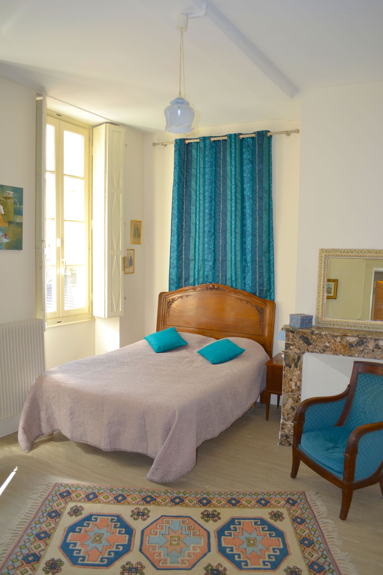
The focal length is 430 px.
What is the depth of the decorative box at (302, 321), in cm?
381.9
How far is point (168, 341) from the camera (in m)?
4.905
